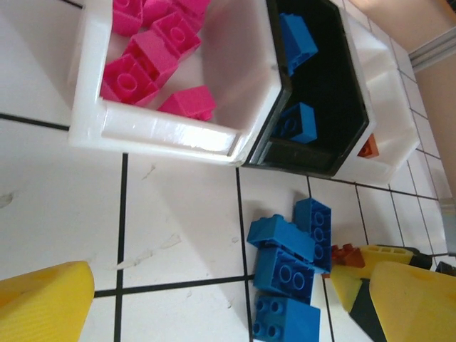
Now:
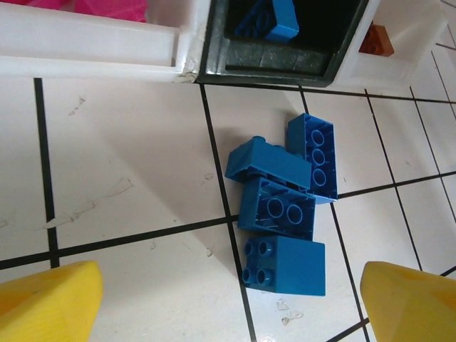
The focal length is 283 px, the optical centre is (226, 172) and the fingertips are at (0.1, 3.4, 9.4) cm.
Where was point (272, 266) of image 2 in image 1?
[281, 323]
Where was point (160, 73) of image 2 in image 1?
[219, 160]
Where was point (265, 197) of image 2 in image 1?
[278, 263]
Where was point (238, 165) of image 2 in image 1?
[260, 235]
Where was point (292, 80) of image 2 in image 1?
[305, 172]
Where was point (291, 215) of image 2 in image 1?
[296, 281]
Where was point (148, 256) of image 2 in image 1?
[185, 302]
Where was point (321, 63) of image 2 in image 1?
[328, 161]
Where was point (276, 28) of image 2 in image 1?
[301, 134]
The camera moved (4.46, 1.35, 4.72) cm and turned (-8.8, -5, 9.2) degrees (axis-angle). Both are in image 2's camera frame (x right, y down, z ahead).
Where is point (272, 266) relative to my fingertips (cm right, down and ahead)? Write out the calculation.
Same point in image 1: (281, 323)
Lens distortion: small
Corrected for the turn = (281, 323) rotated by (8.8, 5, -9.2) degrees = (322, 262)
Shift in x = 322 - 272 = 50 px
Pixels from centre = 322 - 226 = 96 px
Depth = (focal length · move right - pixels from centre · move ahead) / shift = (283 · 4.46 - 96 · 4.72) / 50 = (1262.18 - 453.12) / 50 = 809.06 / 50 = 16.2 cm
Right of the camera = (x - centre x) · depth / focal length = (272 - 226) · 16.2 / 283 = 2.6 cm
Down from the camera = (y - centre y) · depth / focal length = (266 - 172) · 16.2 / 283 = 5.4 cm
Offset = (right, down, depth) - fingertips = (2.6, 5.4, 16.2) - (0.1, 3.4, 9.4) = (2.5, 2.0, 6.8) cm
Between the fingers? no
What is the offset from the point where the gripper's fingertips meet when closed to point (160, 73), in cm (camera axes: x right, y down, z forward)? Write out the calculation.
Same point in image 1: (219, 160)
Lens distortion: small
Corrected for the turn = (219, 160) rotated by (8.8, 5, -9.2) degrees = (238, 115)
Shift in x = 238 - 160 = 78 px
Pixels from centre = 238 - 226 = 12 px
Depth = (focal length · move right - pixels from centre · move ahead) / shift = (283 · 4.46 - 12 · 4.72) / 78 = (1262.18 - 56.64) / 78 = 1205.54 / 78 = 15.5 cm
Right of the camera = (x - centre x) · depth / focal length = (160 - 226) · 15.5 / 283 = -3.6 cm
Down from the camera = (y - centre y) · depth / focal length = (73 - 172) · 15.5 / 283 = -5.4 cm
Offset = (right, down, depth) - fingertips = (-3.6, -5.4, 15.5) - (0.1, 3.4, 9.4) = (-3.7, -8.8, 6.1) cm
Between the fingers? no
